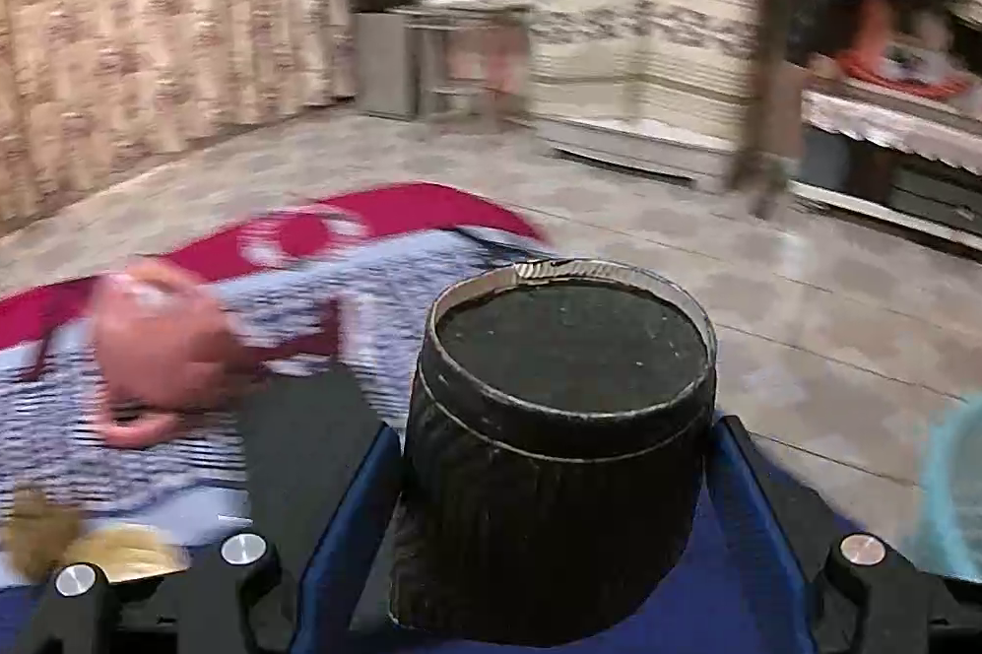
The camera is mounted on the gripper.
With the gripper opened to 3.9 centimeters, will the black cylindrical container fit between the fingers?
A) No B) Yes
A)
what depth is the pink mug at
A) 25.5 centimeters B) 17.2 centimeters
A)
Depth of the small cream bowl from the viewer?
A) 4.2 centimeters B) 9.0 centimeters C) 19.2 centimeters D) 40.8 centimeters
C)
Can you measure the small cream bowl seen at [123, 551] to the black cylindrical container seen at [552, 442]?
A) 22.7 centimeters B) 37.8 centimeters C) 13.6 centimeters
A)
